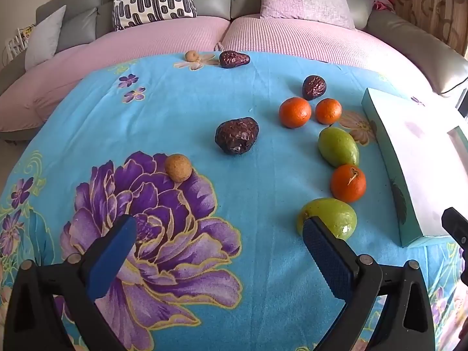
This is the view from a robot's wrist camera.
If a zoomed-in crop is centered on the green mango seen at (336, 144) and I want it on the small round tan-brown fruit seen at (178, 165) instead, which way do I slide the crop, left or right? left
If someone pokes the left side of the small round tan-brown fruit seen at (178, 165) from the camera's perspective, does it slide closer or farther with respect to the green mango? closer
